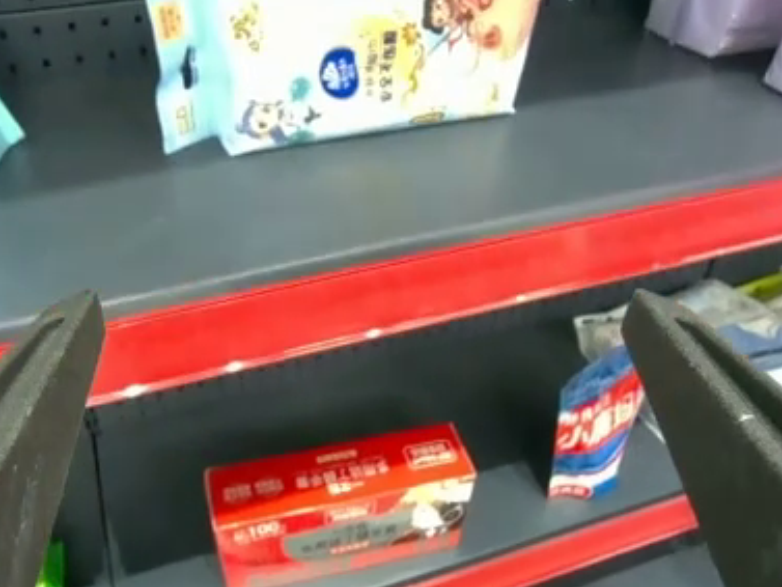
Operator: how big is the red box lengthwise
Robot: 236 millimetres
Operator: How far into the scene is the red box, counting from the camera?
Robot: 601 millimetres
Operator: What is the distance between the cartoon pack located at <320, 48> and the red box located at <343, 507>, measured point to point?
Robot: 375 millimetres
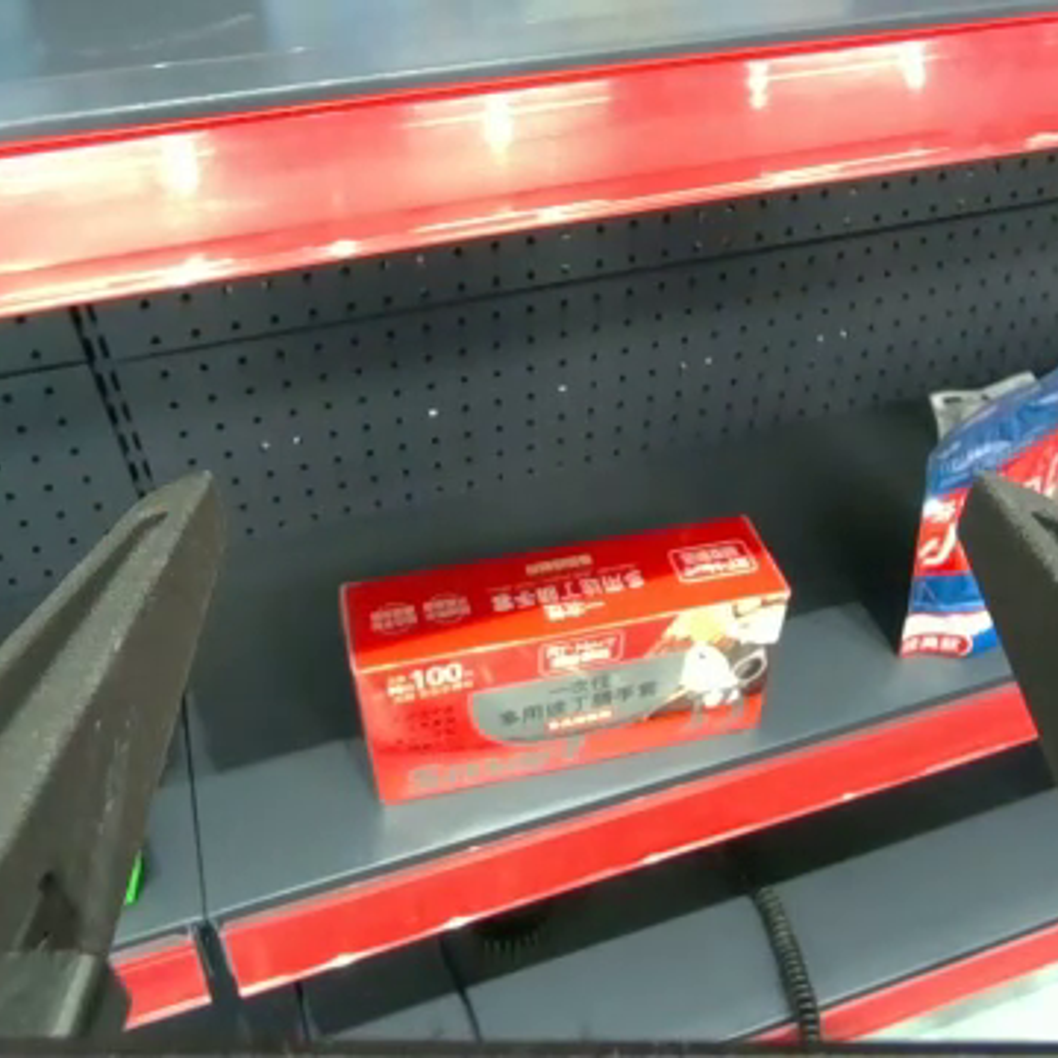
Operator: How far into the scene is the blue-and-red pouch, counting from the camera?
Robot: 573 millimetres
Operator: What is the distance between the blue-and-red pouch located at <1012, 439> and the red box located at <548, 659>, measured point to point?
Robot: 308 millimetres
